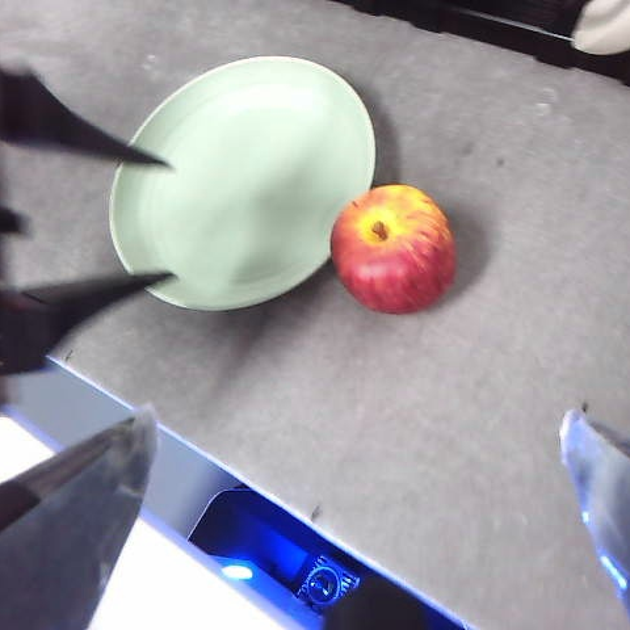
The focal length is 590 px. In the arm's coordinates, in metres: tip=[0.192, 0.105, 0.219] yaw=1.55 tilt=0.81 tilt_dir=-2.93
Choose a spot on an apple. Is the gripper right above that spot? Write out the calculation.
Apple: pixel (393, 248)
Where the gripper would land: (448, 512)
Offset right in the image ≈ -0.018 m
Offset up in the image ≈ 0.129 m
Image right, in the arm's axes = (cos(yaw), sin(yaw)) = (cos(1.55), sin(1.55)) = (0.021, 1.000)
Image up, in the arm's axes = (-sin(yaw), cos(yaw)) = (-1.000, 0.021)
Move = offset right × image right + offset up × image up = -0.018 × (0.021, 1.000) + 0.129 × (-1.000, 0.021) = (-0.129, -0.015) m
Goal = tip + move = (0.192, 0.105) + (-0.129, -0.015) = (0.063, 0.090) m
Distance to move = √((-0.129)² + (-0.015)²) = 0.130 m
Lined up (within 0.02 m)? 0.130 ≥ 0.02, so no
